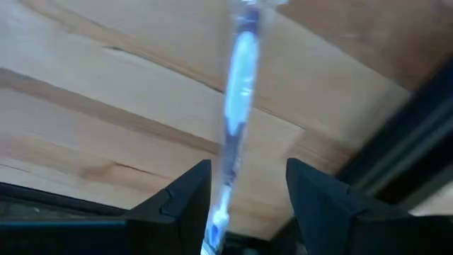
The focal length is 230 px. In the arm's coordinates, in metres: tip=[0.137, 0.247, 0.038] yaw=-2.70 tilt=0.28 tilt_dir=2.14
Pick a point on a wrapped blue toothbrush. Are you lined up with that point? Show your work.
Wrapped blue toothbrush: at (237, 106)
Where the gripper would land: (246, 120)
Error right in the image ≈ -0.005 m
Error up in the image ≈ 0.010 m
Image right, in the arm's axes = (cos(yaw), sin(yaw)) = (cos(-2.70), sin(-2.70)) = (-0.904, -0.427)
Image up, in the arm's axes = (-sin(yaw), cos(yaw)) = (0.427, -0.904)
Move = error right × image right + error up × image up = -0.005 × (-0.904, -0.427) + 0.010 × (0.427, -0.904) = (0.009, -0.007) m
Target = tip + move = (0.137, 0.247) + (0.009, -0.007) = (0.146, 0.240) m
Length of the move = √(0.009² + (-0.007)²) = 0.011 m
Lined up (within 0.02 m)? 0.011 < 0.02, so yes
